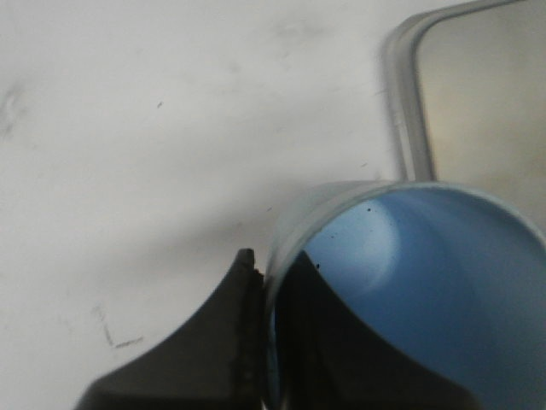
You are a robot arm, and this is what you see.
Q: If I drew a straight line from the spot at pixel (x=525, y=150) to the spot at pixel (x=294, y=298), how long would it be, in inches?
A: 7.6 in
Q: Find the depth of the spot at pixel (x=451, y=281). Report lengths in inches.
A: 6.4 in
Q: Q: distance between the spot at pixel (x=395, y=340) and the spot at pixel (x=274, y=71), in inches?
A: 6.5 in
